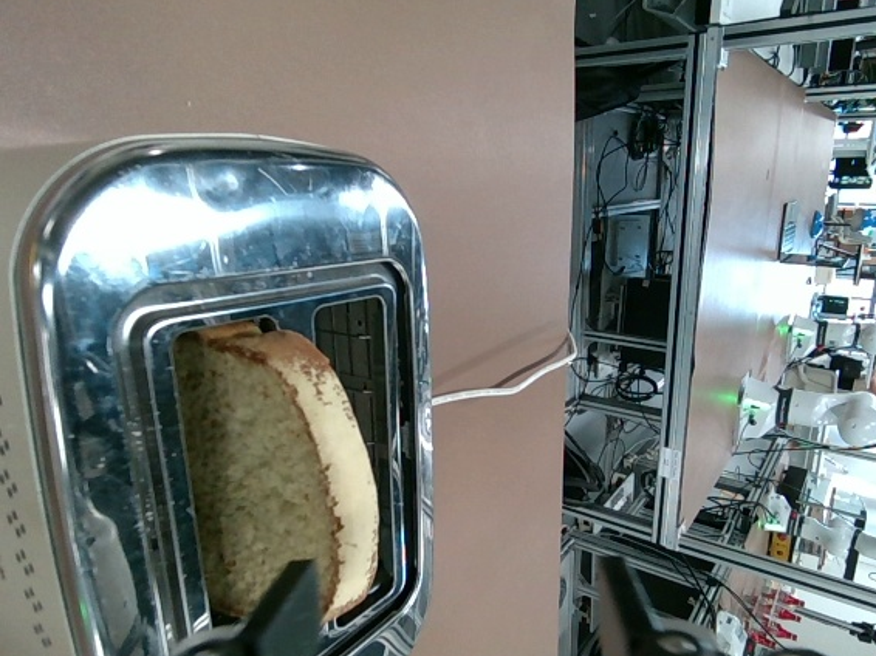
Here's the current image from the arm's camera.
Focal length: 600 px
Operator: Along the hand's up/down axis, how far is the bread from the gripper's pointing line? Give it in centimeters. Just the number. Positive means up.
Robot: +2.4
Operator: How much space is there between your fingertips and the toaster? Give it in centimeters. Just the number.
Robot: 12.5
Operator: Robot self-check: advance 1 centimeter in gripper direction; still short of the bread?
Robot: yep
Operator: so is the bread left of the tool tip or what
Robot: yep
